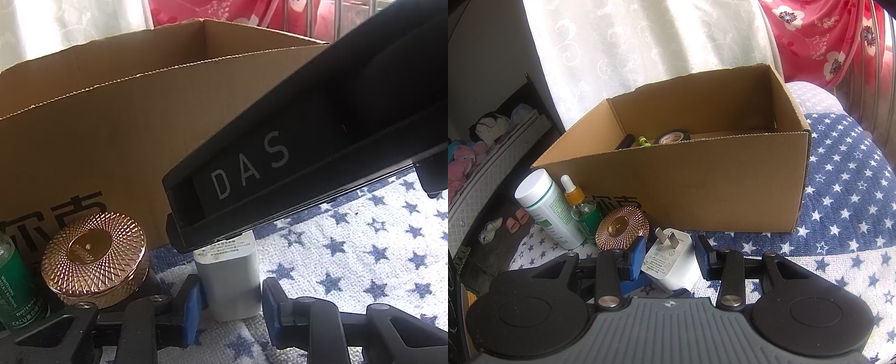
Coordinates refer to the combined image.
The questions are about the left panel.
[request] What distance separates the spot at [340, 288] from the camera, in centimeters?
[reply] 15.6 centimeters
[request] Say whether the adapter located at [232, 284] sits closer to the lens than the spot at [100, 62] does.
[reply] yes
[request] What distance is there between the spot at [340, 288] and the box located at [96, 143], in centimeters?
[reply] 13.2 centimeters
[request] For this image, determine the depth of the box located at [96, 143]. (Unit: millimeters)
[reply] 130 millimeters
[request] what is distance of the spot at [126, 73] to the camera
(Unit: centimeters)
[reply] 30.7 centimeters
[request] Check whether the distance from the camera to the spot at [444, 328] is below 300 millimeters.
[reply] yes
